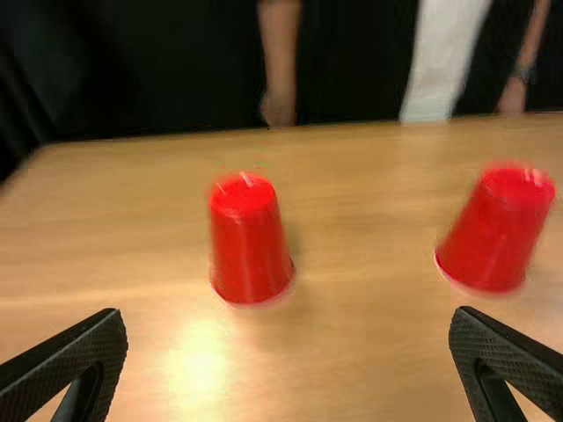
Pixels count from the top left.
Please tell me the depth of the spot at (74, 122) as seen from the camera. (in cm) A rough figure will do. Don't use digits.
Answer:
Sixty-eight centimetres.
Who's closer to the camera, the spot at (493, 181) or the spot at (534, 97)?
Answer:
The spot at (493, 181).
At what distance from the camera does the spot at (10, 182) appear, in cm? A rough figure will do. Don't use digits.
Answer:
Fifty-five centimetres.
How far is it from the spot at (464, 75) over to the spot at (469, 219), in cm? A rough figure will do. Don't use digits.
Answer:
Forty-three centimetres.
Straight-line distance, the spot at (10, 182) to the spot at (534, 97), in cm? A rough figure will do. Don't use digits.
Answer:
Ninety-seven centimetres.
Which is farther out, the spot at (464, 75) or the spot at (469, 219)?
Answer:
The spot at (464, 75).
